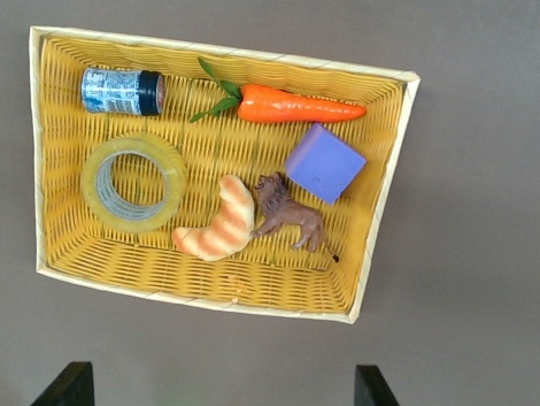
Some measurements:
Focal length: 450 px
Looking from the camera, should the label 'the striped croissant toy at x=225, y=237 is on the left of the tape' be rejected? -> yes
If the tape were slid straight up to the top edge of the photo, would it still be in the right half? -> no
